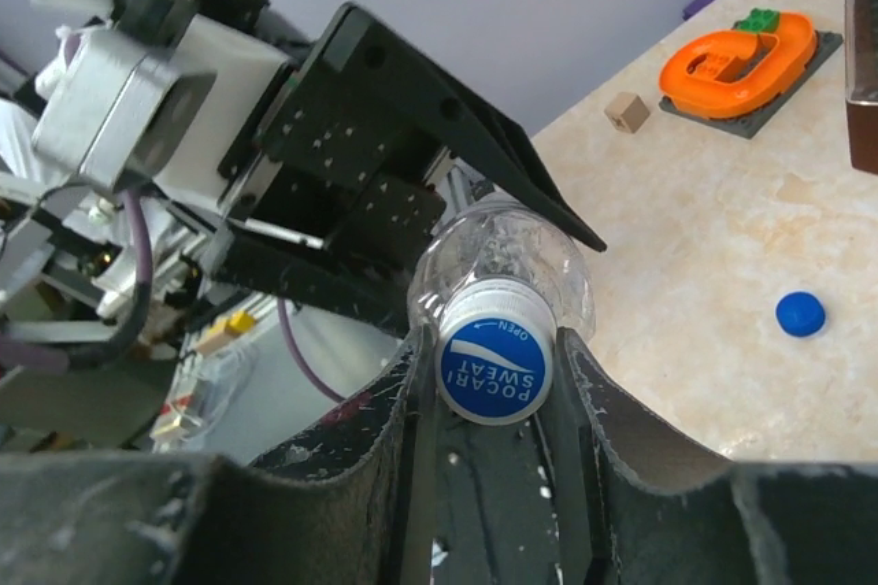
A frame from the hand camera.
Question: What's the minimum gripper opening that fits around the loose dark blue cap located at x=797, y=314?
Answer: ~1.2 inches

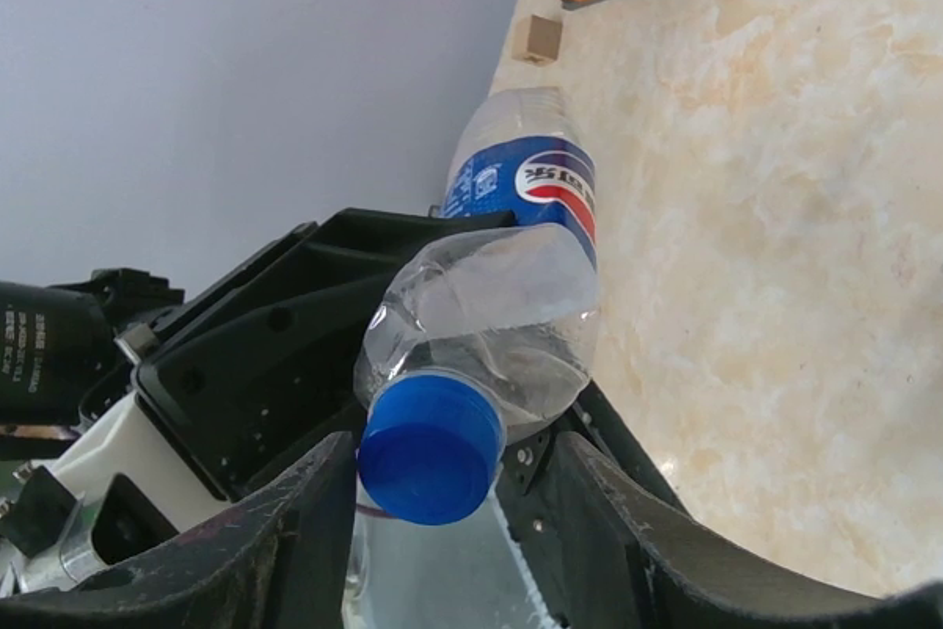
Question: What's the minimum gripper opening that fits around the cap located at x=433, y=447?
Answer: ~1.0 inches

